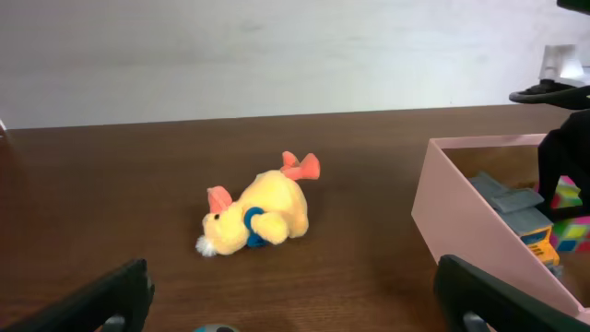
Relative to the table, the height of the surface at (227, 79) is 7.9 centimetres.
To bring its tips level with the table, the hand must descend 16.9 centimetres.
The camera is 24.9 centimetres above the table.
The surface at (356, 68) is 8.9 centimetres above the table.
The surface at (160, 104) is 3.5 centimetres above the table.
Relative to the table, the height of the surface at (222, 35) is 15.9 centimetres.
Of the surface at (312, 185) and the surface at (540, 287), the surface at (540, 287) is higher.
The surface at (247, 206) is 4.9 centimetres above the table.
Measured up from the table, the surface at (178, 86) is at 7.0 centimetres.
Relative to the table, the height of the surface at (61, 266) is 0.0 centimetres.
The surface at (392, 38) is 14.2 centimetres above the table.
